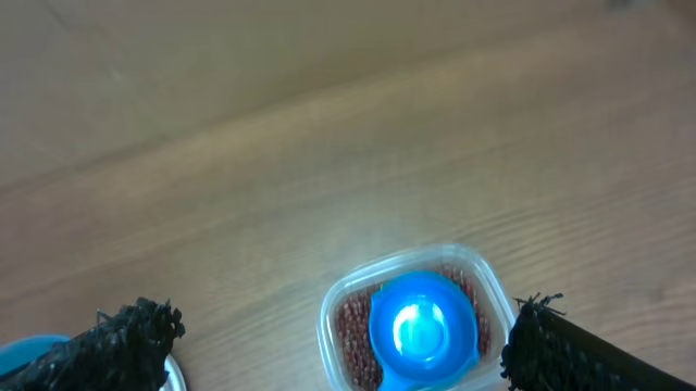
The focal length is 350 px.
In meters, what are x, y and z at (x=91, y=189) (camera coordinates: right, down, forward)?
(-0.350, -0.005, 0.483)

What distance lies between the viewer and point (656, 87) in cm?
45.3

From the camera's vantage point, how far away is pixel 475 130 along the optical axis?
45.5cm

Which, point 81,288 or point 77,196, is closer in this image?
point 81,288

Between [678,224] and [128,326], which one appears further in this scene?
[678,224]

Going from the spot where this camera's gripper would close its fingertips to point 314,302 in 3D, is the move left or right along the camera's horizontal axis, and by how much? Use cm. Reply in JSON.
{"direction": "left", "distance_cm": 3.2}

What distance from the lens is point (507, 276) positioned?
371mm

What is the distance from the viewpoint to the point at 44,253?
44.5 cm

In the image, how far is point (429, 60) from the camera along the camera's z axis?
493 mm

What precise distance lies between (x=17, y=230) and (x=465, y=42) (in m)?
0.656

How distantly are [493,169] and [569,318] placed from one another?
178 millimetres

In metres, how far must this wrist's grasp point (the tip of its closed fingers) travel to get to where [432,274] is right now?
0.239

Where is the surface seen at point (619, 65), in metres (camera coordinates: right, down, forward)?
(0.374, -0.174, 0.476)

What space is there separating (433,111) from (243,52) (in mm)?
253

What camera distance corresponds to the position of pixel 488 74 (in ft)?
1.621

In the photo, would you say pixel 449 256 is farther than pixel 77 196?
No

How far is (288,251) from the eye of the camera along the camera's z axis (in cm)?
41.1

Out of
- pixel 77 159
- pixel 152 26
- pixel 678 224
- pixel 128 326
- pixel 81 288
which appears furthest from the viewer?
pixel 77 159

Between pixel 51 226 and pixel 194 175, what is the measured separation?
0.198 m

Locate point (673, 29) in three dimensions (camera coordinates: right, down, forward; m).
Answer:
(0.460, -0.229, 0.491)

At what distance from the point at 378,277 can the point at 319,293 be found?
0.318 ft

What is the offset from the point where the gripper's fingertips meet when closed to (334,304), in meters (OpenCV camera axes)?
(-0.009, 0.063, 0.216)

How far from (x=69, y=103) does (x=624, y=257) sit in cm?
63.2

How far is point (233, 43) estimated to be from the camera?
39.0 centimetres

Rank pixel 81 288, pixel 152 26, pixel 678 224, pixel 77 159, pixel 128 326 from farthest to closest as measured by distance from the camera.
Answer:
pixel 77 159, pixel 81 288, pixel 678 224, pixel 152 26, pixel 128 326

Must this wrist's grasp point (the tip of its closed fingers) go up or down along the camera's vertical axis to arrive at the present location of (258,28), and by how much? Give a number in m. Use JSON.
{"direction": "up", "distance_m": 0.215}

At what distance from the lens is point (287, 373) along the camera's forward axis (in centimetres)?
35.3
